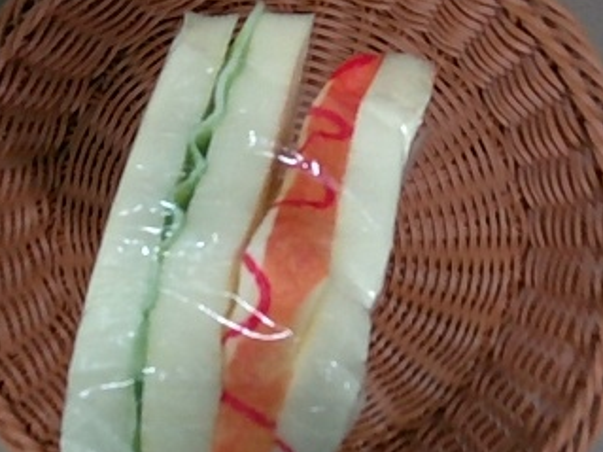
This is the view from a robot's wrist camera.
Quick sanity check: the point at (568,106) more than 40 centimetres out from the camera? no
How far is the point at (420,434) away from the point at (61,163)? The distance is about 21.0 centimetres.
Where in the image do you see a sandwich, and how far from the camera (in centimetres)? (284,282), 12.2 centimetres
